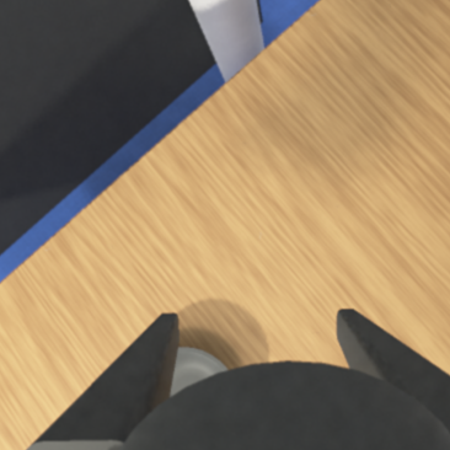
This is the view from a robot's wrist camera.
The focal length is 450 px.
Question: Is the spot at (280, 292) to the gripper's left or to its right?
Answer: right

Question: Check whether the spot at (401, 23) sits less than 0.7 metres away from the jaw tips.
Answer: yes

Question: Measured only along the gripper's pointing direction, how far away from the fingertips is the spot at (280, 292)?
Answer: roughly 17.7 centimetres

